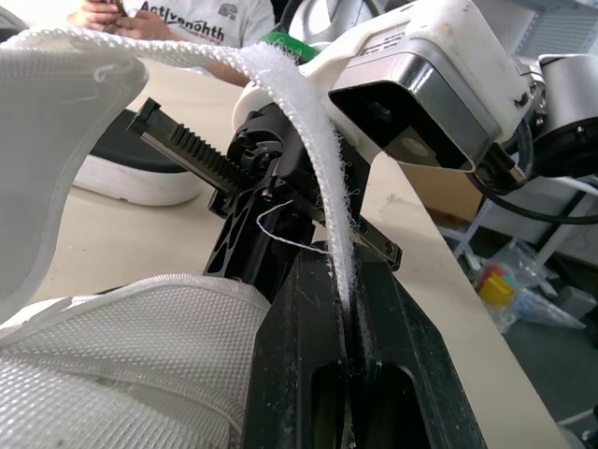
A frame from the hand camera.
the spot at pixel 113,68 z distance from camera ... 0.090 metres.
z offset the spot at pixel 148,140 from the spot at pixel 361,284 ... 0.059 metres.
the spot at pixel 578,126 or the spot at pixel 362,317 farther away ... The spot at pixel 578,126.
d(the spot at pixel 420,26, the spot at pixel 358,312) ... 0.066 metres.
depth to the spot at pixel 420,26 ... 0.085 metres.
